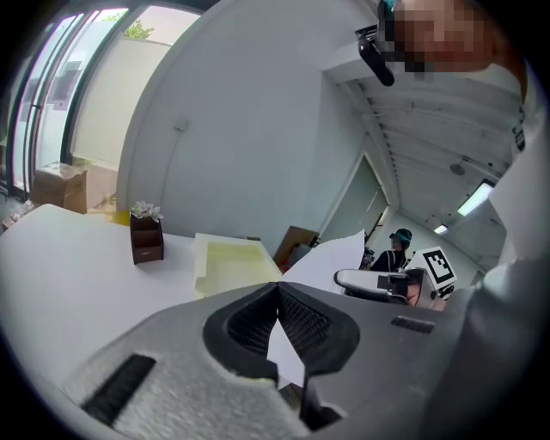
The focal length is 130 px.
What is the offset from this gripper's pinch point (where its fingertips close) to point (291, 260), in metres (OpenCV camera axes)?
(0.212, 0.531, 1.676)

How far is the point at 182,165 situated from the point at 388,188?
14.172 ft

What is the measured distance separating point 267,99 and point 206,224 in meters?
1.213

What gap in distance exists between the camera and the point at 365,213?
2.906 metres

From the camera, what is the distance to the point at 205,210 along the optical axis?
1.043 metres

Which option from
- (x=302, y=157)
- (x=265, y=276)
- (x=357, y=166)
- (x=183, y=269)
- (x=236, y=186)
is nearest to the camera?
(x=183, y=269)

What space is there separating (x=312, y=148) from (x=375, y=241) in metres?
4.785

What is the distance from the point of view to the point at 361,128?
1469 millimetres

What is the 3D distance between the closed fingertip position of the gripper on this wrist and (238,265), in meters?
0.481

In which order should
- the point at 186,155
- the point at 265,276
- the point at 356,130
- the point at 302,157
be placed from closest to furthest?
the point at 265,276, the point at 186,155, the point at 302,157, the point at 356,130

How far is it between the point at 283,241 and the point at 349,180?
1370 millimetres

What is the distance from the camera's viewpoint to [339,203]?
6.215 ft

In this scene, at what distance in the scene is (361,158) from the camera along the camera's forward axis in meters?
1.714

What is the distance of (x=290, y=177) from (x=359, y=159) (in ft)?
4.330

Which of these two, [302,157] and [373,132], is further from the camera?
[373,132]

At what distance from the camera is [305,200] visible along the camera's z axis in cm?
156.7

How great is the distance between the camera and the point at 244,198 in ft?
3.851

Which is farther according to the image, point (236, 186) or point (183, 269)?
point (236, 186)

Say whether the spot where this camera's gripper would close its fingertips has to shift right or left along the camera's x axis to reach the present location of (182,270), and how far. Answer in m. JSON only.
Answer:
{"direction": "left", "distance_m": 0.339}

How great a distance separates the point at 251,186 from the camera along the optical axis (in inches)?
45.19

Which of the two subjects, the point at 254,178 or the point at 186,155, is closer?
the point at 186,155

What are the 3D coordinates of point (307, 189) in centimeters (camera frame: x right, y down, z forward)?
(36.8, -36.2, 149.5)

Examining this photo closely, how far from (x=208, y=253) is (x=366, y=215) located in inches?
143.19

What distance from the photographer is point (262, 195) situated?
1250 millimetres

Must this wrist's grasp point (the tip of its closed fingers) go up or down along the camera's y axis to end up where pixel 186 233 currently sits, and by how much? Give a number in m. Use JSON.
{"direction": "down", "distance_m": 0.069}

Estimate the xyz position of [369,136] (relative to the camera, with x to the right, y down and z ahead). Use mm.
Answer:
(1482, -1340, 1597)

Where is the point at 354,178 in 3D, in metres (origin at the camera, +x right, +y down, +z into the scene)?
(1.381, -0.735, 2.034)
